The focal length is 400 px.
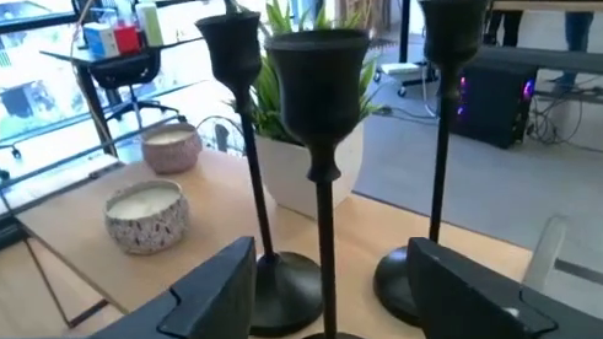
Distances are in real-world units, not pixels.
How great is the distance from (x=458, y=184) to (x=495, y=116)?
23.67 inches

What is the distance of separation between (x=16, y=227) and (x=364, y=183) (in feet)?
6.036

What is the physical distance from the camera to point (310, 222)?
12.67 inches

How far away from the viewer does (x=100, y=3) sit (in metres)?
2.655

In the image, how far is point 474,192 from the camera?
82.91 inches

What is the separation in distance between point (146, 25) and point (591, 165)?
2681 mm

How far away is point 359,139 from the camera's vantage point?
323 mm

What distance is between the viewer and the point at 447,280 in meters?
0.082

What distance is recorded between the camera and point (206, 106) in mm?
3700

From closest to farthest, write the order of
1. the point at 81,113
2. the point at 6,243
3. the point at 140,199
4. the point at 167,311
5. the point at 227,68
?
1. the point at 167,311
2. the point at 227,68
3. the point at 140,199
4. the point at 6,243
5. the point at 81,113

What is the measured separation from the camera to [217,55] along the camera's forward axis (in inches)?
7.08

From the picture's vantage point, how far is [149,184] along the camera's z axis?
331mm

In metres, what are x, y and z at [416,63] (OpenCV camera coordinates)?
(1.067, -0.979, 3.712)

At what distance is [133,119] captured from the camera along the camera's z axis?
3564 mm

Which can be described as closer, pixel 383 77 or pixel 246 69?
pixel 246 69

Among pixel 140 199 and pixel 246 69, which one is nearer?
pixel 246 69

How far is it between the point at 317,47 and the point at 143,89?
3.968 m

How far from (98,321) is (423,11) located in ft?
1.491

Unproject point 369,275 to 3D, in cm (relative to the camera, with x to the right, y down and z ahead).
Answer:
(4.5, 7.1, 26.5)

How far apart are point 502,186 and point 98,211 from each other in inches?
86.51

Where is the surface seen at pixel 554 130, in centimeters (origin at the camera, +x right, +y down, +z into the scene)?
(162.6, -24.8, 255.0)

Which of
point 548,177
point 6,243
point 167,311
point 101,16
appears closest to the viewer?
point 167,311

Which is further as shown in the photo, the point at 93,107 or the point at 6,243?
the point at 93,107
